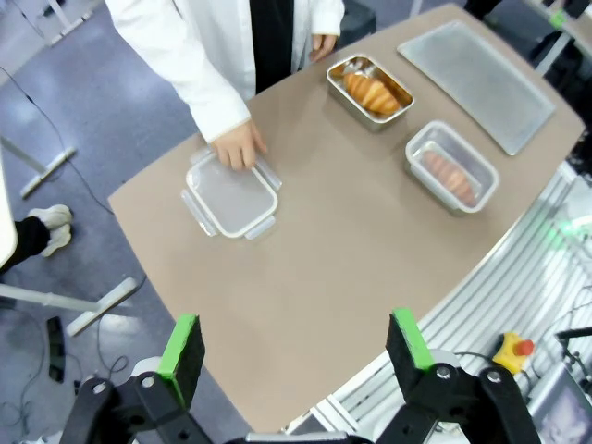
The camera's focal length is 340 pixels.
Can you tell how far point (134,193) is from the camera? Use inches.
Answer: 26.4 inches
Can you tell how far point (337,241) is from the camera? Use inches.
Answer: 24.8 inches
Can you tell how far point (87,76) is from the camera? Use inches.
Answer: 76.4 inches
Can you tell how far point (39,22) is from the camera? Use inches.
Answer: 85.9 inches
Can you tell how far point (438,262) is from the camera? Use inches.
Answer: 24.1 inches
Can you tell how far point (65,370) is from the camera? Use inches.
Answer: 52.9 inches
